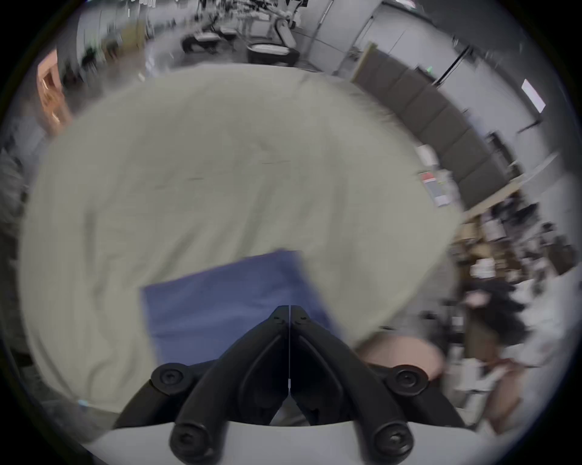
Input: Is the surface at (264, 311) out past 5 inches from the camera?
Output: Yes
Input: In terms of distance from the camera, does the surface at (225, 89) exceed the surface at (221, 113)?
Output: Yes
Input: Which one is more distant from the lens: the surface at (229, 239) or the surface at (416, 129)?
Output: The surface at (416, 129)
